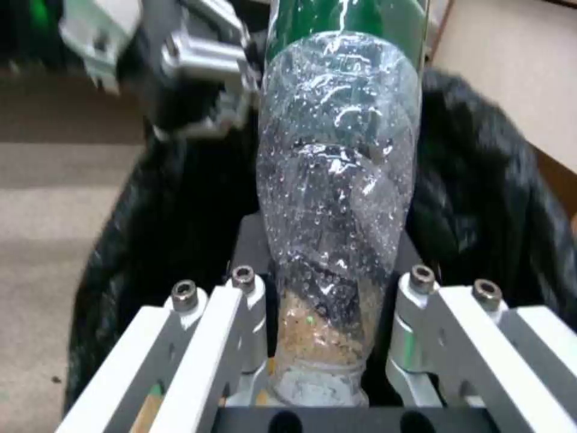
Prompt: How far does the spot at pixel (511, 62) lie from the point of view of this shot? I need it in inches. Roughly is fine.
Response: That's 20 inches.

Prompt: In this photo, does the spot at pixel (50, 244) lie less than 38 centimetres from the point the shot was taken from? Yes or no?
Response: no

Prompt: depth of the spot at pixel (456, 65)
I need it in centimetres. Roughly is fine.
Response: Roughly 60 centimetres.

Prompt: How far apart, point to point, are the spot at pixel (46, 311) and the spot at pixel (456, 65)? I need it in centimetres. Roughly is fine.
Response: About 80 centimetres apart.

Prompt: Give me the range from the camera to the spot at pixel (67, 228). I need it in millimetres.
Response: The spot at pixel (67, 228) sits about 540 millimetres away.

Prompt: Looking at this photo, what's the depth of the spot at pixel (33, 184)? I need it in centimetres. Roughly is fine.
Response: Looks like 60 centimetres.

